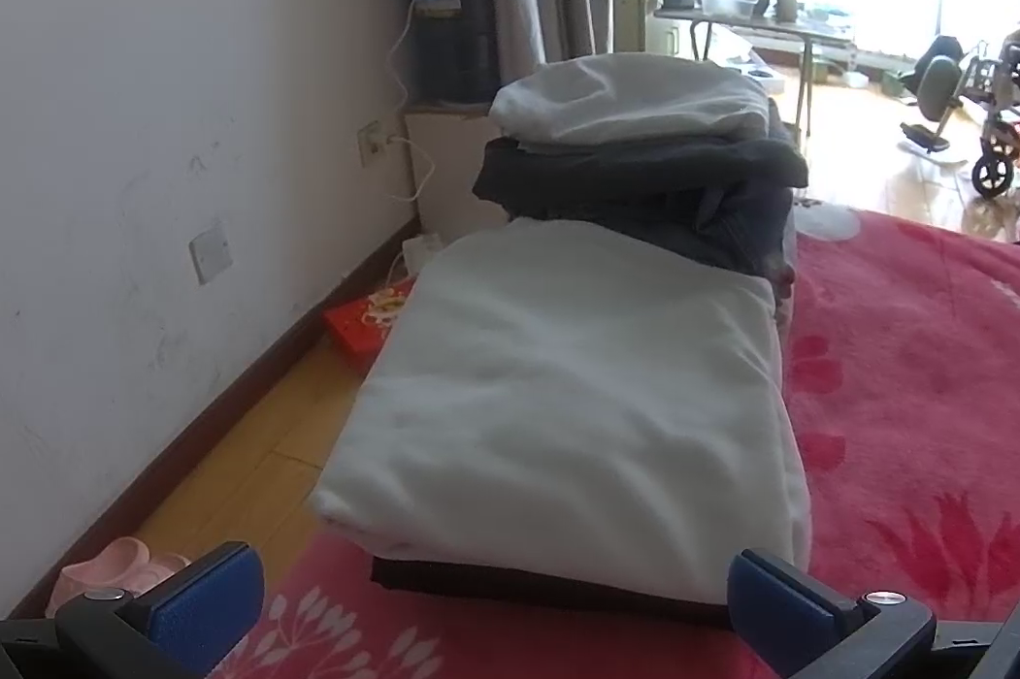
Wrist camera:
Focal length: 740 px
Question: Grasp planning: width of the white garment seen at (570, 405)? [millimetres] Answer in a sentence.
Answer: It's about 241 millimeters across.

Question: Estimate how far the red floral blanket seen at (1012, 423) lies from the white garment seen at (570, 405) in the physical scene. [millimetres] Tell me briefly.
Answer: Somewhere around 411 millimeters.

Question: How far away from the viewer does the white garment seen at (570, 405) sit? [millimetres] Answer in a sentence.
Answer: I'd say 379 millimeters.

